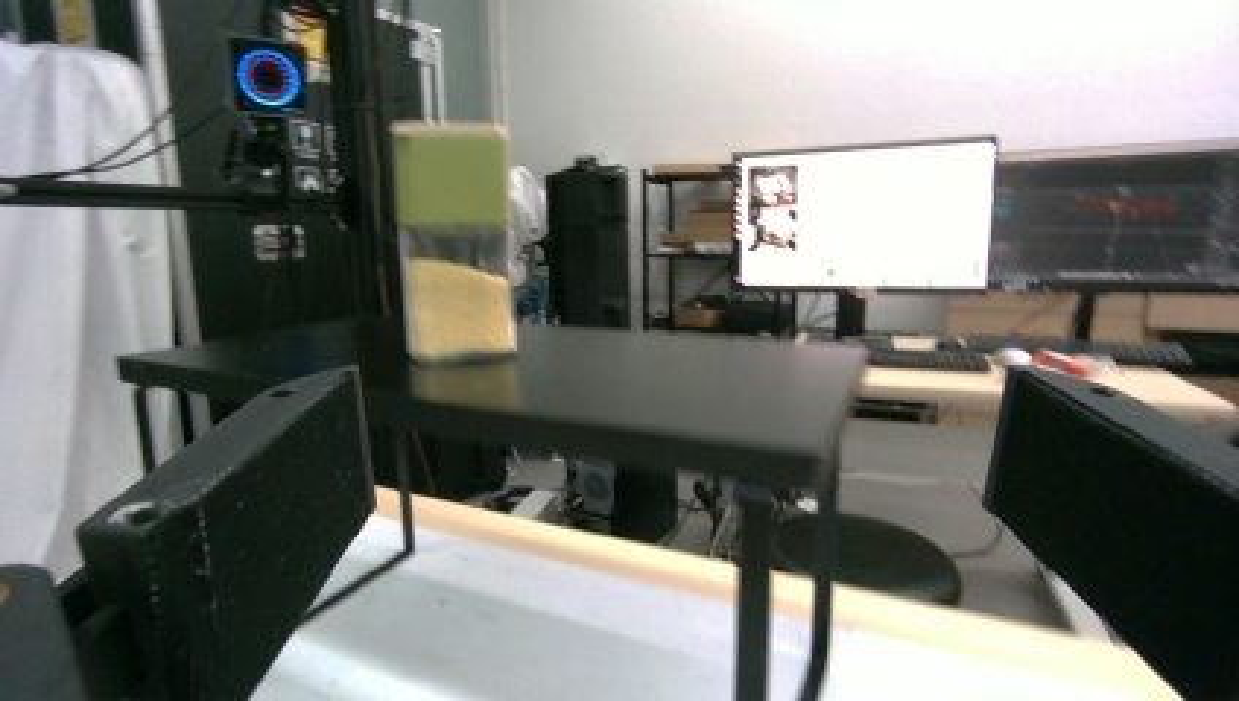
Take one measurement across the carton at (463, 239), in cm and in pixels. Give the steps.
Real size: about 5.5 cm
Opposite edges: (402, 242), (507, 237)
Size in pixels = sqrt((507 - 402)^2 + (242 - 237)^2) = 105 px
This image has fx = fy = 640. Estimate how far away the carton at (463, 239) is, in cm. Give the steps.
Distance from the camera = focal length * real size / size in pixels = 640 * 5.5 / 105 = 33.5 cm
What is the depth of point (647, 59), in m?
3.254
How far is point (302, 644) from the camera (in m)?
0.449
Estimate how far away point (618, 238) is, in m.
2.661
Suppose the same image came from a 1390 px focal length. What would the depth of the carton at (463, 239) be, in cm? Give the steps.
Distance from the camera = focal length * real size / size in pixels = 1390 * 5.5 / 105 = 72.8 cm
